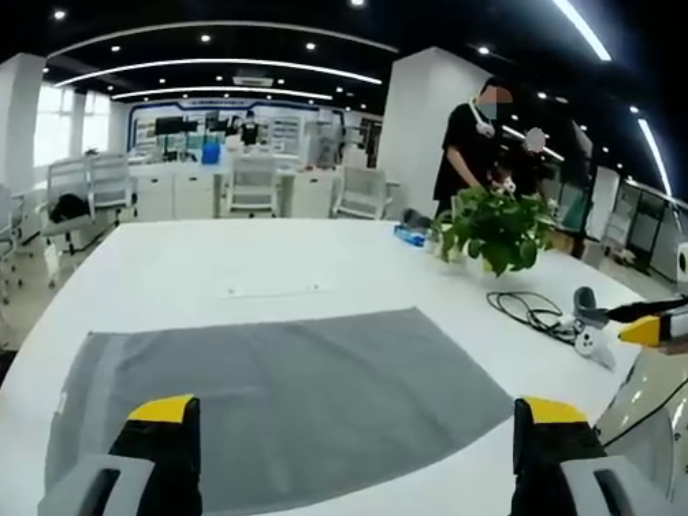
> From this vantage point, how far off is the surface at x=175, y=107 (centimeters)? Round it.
506 cm.
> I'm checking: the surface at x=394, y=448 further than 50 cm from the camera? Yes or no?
No.
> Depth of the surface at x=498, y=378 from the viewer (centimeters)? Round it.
44 cm.
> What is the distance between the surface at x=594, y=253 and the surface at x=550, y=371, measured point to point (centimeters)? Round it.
287 cm.
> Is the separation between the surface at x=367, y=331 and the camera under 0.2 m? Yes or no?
No.
